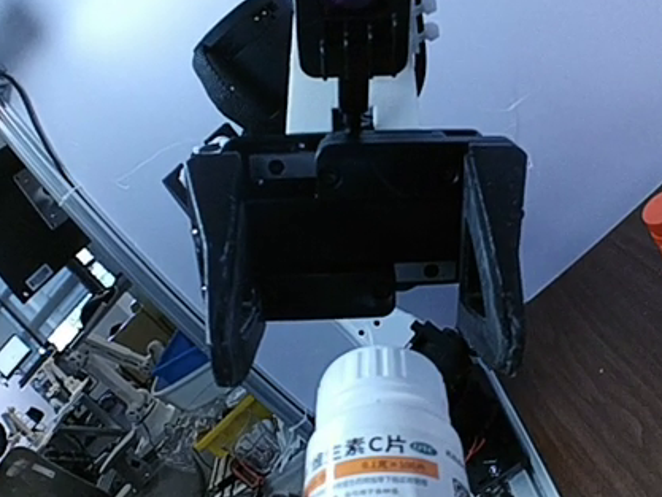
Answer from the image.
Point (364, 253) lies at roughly 199 millimetres from the camera.
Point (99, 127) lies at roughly 680 millimetres from the camera.
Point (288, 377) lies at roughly 794 millimetres from the camera.
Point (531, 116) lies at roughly 680 millimetres from the camera.
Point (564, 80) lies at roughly 664 millimetres from the camera.
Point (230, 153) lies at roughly 177 millimetres from the camera.
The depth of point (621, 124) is 680 millimetres.
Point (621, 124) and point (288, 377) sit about 616 millimetres from each other.
